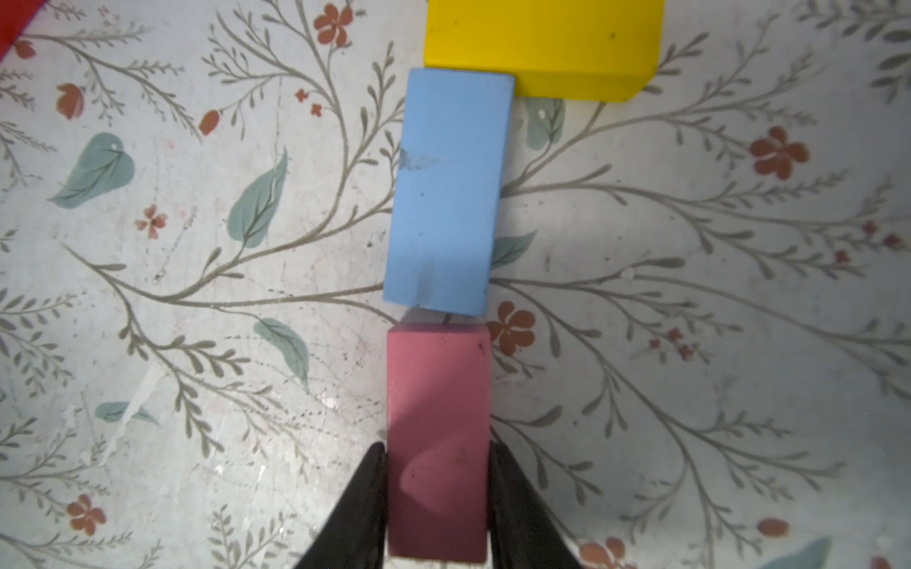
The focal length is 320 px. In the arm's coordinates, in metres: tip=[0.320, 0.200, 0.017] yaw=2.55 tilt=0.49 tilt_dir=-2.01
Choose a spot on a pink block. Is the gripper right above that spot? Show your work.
Pink block: at (437, 439)
Where the gripper would land: (443, 460)
Error right in the picture ≈ -0.002 m
Error up in the picture ≈ 0.010 m
Picture right, in the arm's axes = (cos(yaw), sin(yaw)) = (cos(2.55), sin(2.55)) = (-0.830, 0.558)
Picture up, in the arm's axes = (-sin(yaw), cos(yaw)) = (-0.558, -0.830)
Move = error right × picture right + error up × picture up = -0.002 × (-0.830, 0.558) + 0.010 × (-0.558, -0.830) = (-0.004, -0.009) m
New position = tip + move = (0.320, 0.200) + (-0.004, -0.009) = (0.316, 0.191) m
Length of the move = √((-0.004)² + (-0.009)²) = 0.010 m
Lined up (within 0.02 m)? 0.010 < 0.02, so yes
